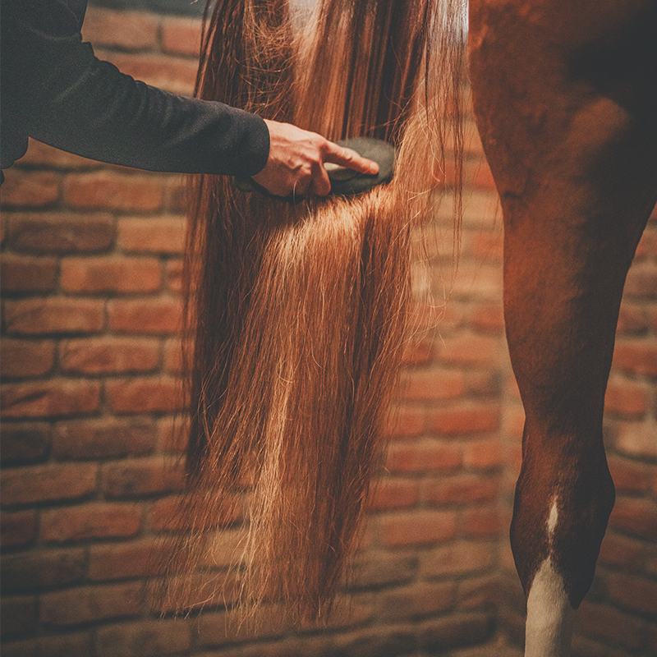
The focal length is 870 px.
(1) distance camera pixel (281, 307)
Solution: 1.21 meters
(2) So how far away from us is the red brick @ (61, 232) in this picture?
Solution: 1.80 meters
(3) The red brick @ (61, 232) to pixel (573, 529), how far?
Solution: 1.20 meters
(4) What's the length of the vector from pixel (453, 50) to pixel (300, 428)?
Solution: 0.55 meters
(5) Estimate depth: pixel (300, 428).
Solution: 1.20 meters
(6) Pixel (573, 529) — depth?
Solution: 1.10 meters
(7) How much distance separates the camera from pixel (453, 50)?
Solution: 1.15 meters
